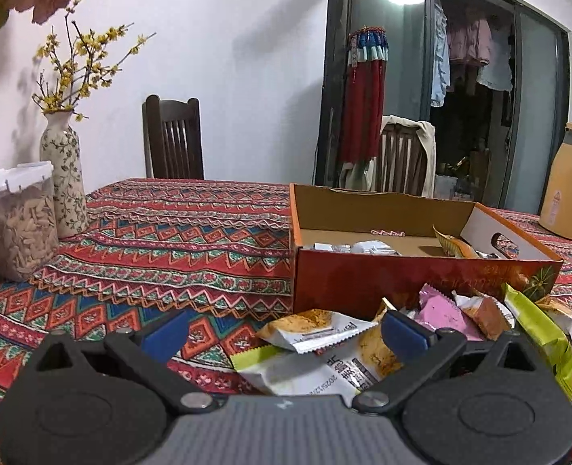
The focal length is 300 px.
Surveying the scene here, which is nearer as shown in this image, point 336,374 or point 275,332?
point 336,374

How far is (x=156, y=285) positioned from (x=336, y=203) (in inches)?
11.20

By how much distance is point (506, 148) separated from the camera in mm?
2895

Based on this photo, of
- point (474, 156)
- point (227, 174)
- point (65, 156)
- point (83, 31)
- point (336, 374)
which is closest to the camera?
point (336, 374)

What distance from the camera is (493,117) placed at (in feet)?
10.487

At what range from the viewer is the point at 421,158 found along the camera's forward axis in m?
1.639

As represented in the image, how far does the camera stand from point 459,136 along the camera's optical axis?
11.032ft

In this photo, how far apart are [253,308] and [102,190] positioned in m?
0.538

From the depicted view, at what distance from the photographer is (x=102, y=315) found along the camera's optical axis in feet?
0.780

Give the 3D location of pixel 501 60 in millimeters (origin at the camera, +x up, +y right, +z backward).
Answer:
(1776, 2206, -2132)

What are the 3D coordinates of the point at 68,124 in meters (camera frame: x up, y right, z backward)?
(0.162, -0.324, -0.344)

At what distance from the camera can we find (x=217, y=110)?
151.9cm

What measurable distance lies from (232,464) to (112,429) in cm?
2.5

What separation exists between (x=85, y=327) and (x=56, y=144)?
0.929 ft

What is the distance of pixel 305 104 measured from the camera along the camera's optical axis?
187.0 centimetres

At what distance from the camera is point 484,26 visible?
6.259 ft

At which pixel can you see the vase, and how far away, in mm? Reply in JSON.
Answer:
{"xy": [64, 178], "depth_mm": 352}

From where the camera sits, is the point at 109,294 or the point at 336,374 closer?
the point at 336,374
